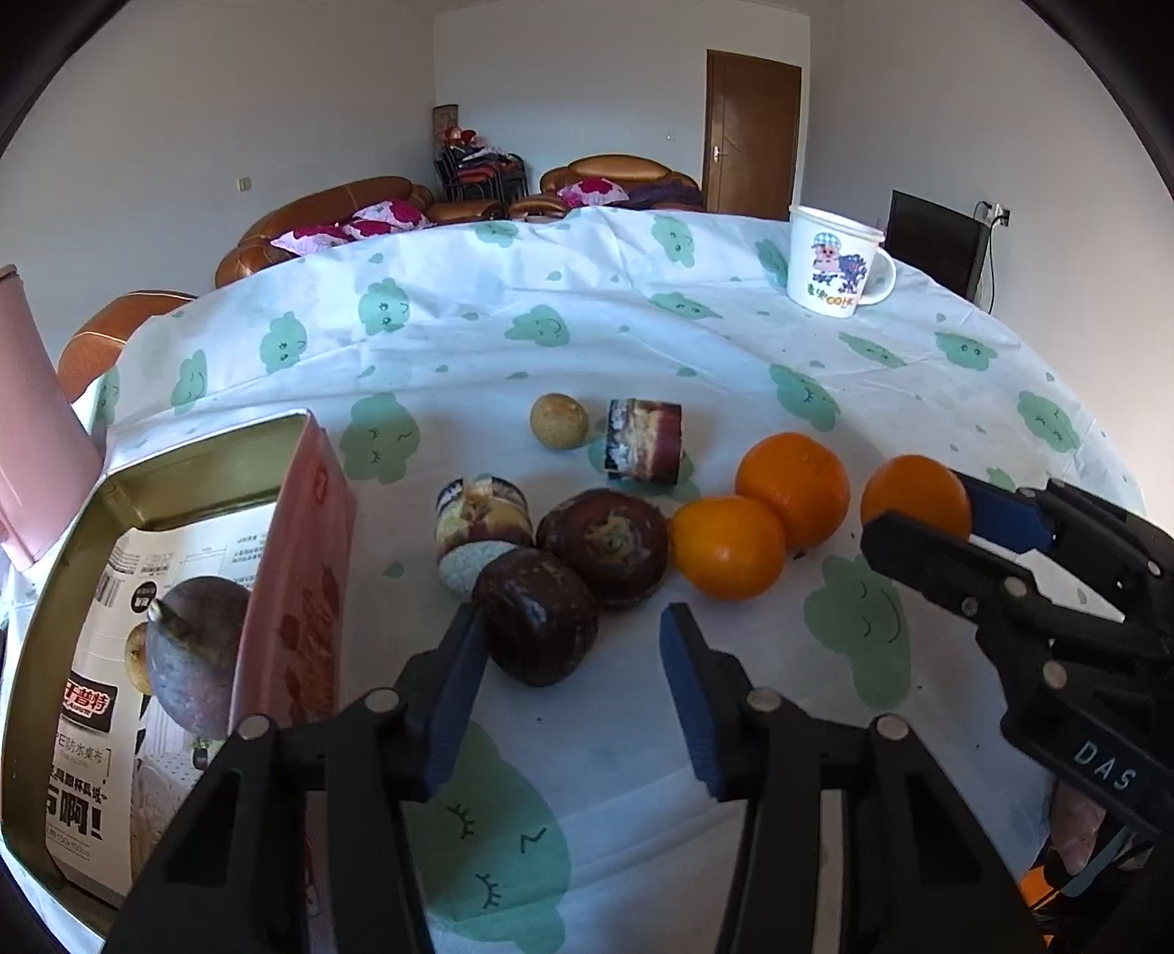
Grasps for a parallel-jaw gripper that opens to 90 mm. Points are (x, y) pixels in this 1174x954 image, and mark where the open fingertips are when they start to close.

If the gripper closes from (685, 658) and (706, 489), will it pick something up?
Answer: Yes

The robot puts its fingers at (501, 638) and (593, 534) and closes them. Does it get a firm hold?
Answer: No

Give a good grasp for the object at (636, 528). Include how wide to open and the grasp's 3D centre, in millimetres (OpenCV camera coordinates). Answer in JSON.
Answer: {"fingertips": [[525, 732], [558, 497]], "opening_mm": 89, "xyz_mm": [-10, 29, 139]}

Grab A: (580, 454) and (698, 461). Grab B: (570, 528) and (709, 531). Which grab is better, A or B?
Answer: A

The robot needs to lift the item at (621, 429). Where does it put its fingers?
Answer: [[582, 455], [696, 462]]

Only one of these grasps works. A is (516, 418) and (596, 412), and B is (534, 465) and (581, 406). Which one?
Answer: B

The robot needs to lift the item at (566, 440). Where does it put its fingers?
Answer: [[505, 454], [613, 420]]

